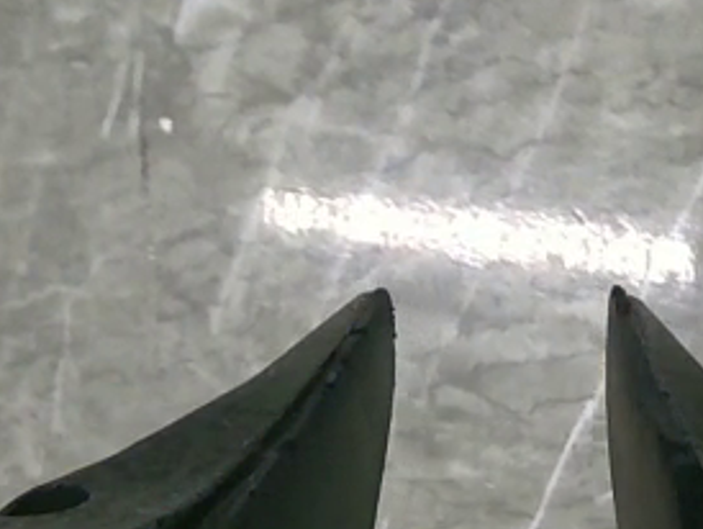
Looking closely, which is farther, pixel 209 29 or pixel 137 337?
pixel 137 337

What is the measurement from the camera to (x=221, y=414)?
10.2 centimetres

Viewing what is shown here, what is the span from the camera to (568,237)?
23.9 cm

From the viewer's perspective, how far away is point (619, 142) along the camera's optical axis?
22.6 cm

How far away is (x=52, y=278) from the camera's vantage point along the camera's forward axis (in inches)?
12.99

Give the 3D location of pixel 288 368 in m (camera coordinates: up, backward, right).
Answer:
(-0.011, -0.117, -0.007)

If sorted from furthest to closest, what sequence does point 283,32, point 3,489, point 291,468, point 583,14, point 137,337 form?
point 3,489
point 137,337
point 283,32
point 583,14
point 291,468

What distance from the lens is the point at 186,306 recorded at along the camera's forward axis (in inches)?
12.04

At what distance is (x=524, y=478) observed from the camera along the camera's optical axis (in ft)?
0.867

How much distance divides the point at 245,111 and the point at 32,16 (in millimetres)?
76

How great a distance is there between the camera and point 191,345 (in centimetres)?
30.9

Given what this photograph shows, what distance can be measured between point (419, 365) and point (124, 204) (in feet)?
0.331

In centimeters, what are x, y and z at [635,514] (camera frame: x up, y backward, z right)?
(-2.5, -10.0, 2.9)

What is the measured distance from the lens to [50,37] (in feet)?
0.997

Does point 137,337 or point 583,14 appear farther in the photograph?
point 137,337

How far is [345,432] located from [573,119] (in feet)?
0.448

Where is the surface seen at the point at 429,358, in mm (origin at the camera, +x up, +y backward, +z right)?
(-25, -269, 21)

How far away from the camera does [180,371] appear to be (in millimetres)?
314

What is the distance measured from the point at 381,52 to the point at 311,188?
0.043 meters

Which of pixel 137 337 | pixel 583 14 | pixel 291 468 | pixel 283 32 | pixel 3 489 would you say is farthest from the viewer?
pixel 3 489

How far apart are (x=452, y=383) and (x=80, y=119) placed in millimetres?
133

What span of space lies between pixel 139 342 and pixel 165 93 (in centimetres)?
7.8
